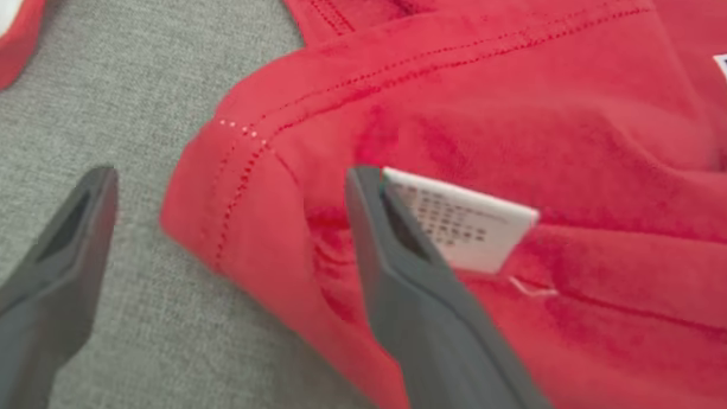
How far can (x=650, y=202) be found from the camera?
0.451 ft

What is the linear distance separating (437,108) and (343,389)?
0.225ft

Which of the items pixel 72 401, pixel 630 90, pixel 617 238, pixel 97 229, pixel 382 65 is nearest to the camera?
pixel 97 229

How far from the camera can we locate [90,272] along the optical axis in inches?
3.17

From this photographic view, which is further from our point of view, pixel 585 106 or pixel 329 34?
pixel 329 34

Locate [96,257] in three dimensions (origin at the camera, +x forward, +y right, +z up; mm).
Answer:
(83, -40, -9)

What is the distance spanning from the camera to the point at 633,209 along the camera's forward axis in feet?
0.45

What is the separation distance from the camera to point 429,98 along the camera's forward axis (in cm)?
15.3

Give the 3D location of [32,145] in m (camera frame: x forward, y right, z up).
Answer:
(0.124, -0.078, 0.013)

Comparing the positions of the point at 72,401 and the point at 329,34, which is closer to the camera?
the point at 72,401

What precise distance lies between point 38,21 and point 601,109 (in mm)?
137

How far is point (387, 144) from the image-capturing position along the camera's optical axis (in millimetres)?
146

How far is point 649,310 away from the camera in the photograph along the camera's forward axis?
0.436ft

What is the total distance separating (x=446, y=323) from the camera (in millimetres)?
80

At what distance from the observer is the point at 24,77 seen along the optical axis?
0.13m

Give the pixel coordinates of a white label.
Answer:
[465,222]

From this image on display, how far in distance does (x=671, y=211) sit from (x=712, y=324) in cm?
2.3

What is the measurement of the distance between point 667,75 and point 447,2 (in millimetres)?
64
